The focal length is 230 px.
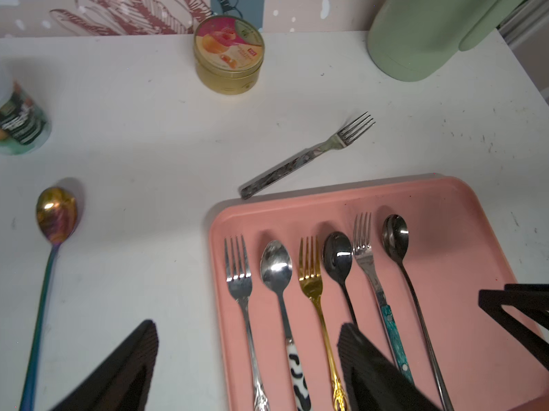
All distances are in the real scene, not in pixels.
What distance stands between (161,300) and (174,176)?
0.444 ft

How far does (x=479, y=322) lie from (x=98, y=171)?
0.496 m

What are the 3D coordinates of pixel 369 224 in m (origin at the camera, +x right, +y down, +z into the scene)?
(0.121, 0.023, 0.317)

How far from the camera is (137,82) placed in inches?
11.90

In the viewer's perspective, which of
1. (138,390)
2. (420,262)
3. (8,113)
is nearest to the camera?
(138,390)

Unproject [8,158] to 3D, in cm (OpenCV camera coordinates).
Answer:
(-30.8, -5.1, 23.3)

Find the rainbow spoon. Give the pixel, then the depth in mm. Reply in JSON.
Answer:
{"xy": [57, 213], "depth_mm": 213}

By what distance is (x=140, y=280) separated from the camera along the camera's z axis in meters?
0.234

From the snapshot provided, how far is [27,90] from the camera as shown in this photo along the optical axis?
0.853ft

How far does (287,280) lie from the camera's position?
264mm

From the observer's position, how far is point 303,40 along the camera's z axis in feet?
1.326

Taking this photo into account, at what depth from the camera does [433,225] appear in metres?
0.345

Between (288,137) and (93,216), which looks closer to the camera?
(93,216)

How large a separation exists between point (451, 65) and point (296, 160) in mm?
395

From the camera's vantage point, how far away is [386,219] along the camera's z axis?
30.7 cm

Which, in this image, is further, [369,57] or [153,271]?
[369,57]

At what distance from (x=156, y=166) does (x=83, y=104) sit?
5.07 inches

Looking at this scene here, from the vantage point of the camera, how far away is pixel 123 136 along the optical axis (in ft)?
0.900
